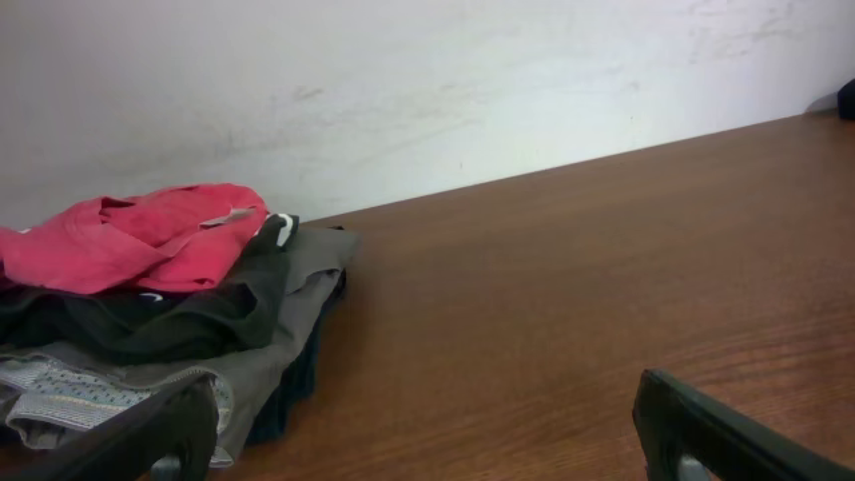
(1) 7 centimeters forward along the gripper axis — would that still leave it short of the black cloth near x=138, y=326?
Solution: Yes.
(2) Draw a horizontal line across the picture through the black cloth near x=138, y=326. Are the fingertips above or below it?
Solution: Below.
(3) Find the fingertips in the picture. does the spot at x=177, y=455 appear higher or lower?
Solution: Lower.
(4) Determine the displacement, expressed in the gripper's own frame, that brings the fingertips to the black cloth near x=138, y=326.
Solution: 19.3 centimeters to the left, 10.4 centimeters down, 16.0 centimeters forward.
